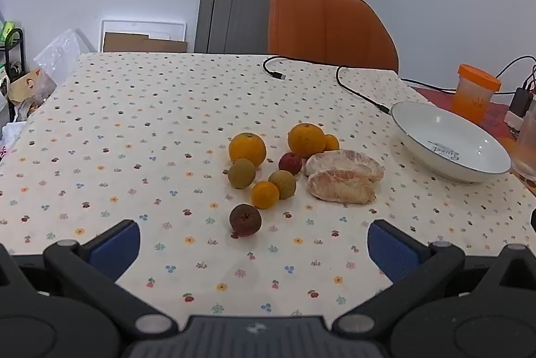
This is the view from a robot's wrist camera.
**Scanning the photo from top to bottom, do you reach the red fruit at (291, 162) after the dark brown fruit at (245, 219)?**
no

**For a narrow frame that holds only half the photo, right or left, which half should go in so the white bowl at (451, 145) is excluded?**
left

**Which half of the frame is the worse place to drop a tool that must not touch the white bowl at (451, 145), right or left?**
right

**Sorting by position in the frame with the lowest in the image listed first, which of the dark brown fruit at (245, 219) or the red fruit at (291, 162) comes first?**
the dark brown fruit

